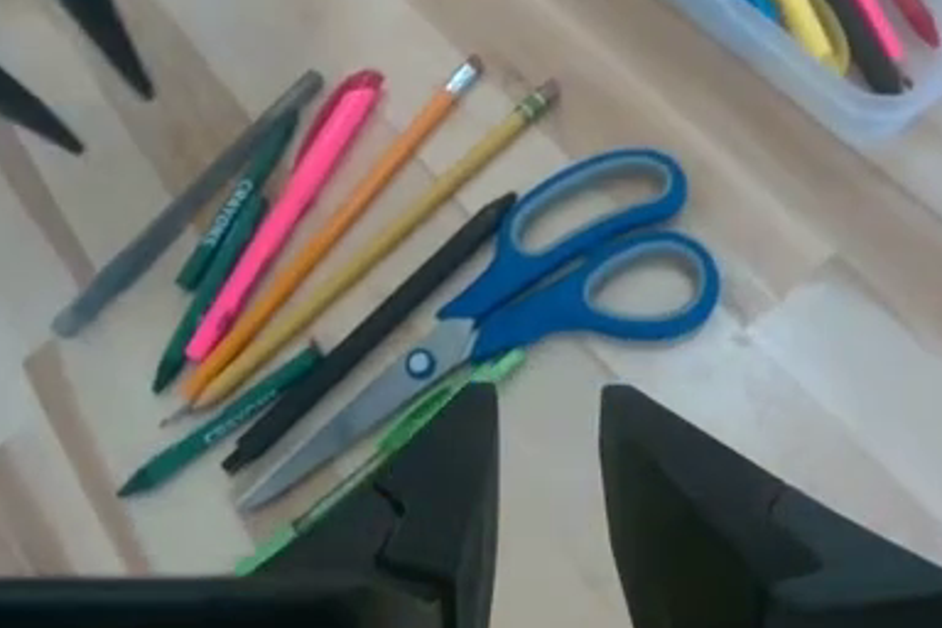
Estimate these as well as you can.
If this photo were rotated a quarter turn anticlockwise, which part would the green marker @ (266,391) end up in, top or bottom?
A) bottom
B) top
A
From the camera's view, is it false that the grey pen @ (136,258) is to the left of the gripper?
A) yes
B) no
B
If this photo were mirrored left-to-right, would the grey pen @ (136,258) then appear to the right of the blue scissors @ (516,307)?
A) no
B) yes
B
Between saying the green marker @ (266,391) is on the photo's right and saying it is on the photo's left, which is accurate, the first or the second?
A) the second
B) the first
A
